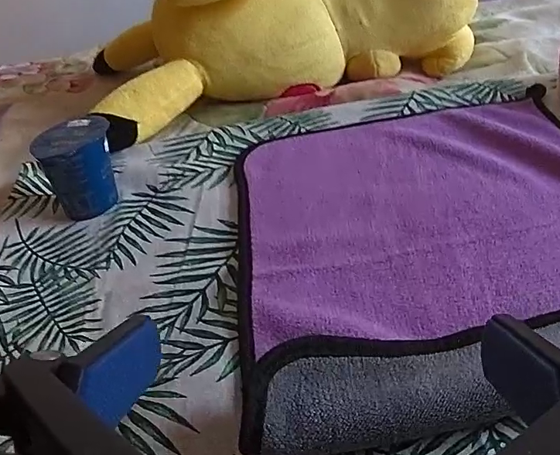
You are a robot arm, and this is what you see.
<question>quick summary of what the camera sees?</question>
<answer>A gripper is over a leaf-print cloth with a partly folded towel, a small cup and a large plush toy on it.</answer>
<question>Quick one: the spot at (x=107, y=32) nearer the lens than the spot at (x=162, y=371)? True or false?</question>
<answer>False</answer>
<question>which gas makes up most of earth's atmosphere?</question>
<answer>Nitrogen</answer>
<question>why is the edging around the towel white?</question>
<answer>It isn't white, the towel's edging is black.</answer>
<question>Where along the depth axis is the spot at (x=70, y=245), counting from the camera in inches?</question>
<answer>~16.7 inches</answer>
<question>Relative to the spot at (x=117, y=450), how far back does the grey underside at pixel (x=421, y=398) sit in inches?</question>
<answer>~6.6 inches</answer>
